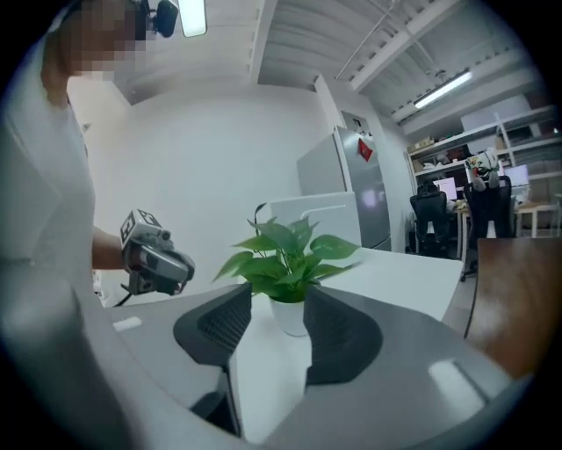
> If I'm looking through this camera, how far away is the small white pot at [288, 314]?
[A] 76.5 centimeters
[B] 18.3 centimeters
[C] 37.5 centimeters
B
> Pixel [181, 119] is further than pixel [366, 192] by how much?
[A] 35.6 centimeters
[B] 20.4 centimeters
B
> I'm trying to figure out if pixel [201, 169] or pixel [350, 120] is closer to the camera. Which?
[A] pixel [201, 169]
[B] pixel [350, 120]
A
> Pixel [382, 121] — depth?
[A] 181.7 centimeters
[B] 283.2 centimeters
A
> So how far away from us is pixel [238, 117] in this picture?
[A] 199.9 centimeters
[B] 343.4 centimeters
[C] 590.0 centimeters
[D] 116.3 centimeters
D
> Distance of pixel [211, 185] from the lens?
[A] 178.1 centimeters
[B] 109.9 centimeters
B
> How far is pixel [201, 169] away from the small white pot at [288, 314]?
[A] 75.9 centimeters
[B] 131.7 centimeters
B
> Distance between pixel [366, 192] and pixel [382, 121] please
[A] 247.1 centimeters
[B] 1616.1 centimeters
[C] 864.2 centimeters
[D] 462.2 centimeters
A
